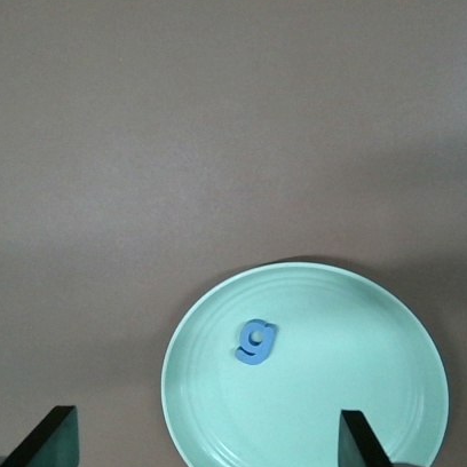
Operator: Is the green plate at x=252, y=427 positioned less than 100 millimetres from the arm's fingertips? Write 1 for yes and 0 for no.
Robot: 0
